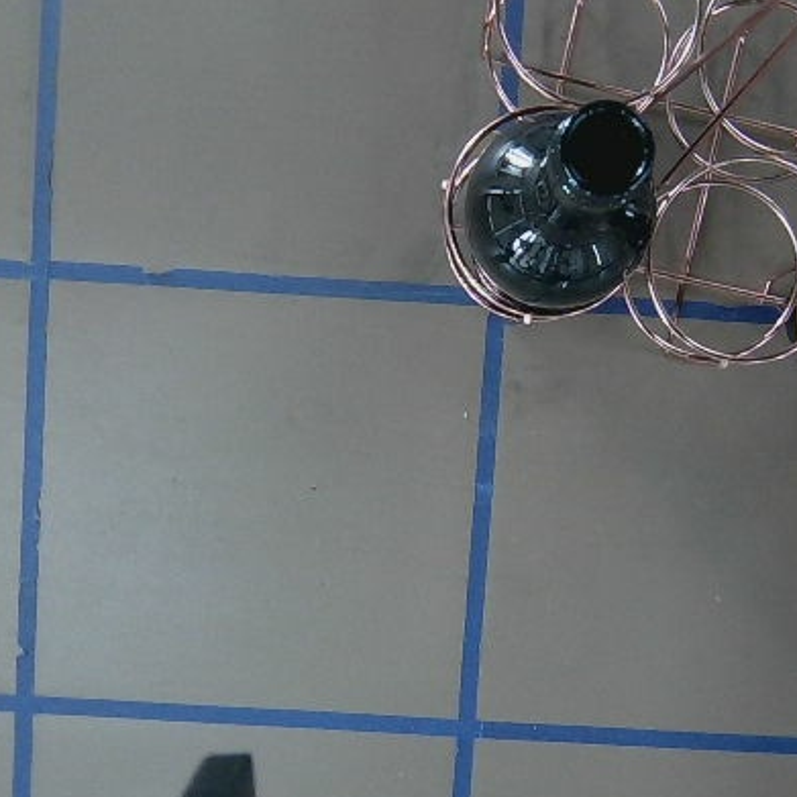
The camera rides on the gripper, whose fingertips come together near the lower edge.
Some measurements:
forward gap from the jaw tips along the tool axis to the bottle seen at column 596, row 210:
0.112 metres
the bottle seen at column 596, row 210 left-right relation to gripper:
right
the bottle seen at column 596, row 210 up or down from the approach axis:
up
